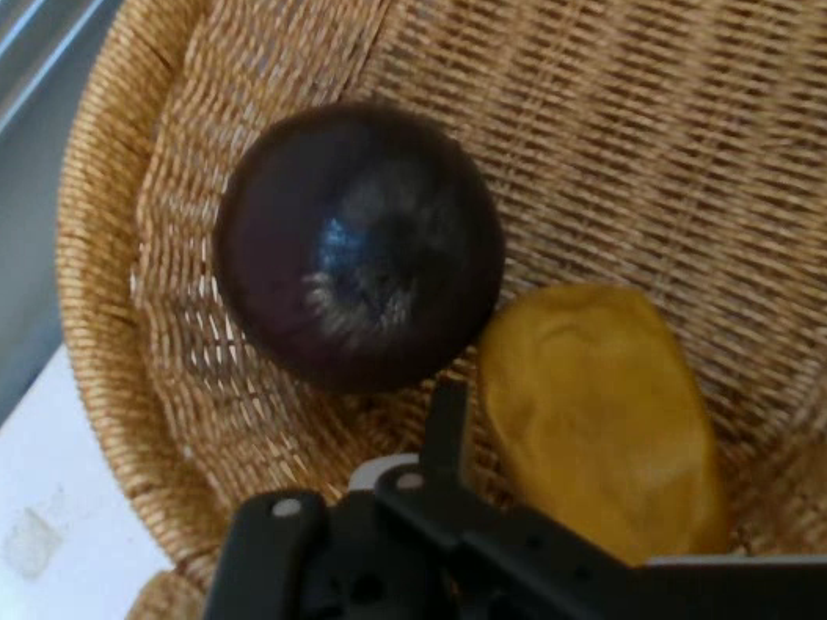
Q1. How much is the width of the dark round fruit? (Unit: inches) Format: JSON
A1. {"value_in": 3.0}

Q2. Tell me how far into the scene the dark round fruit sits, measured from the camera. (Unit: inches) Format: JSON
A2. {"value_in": 9.4}

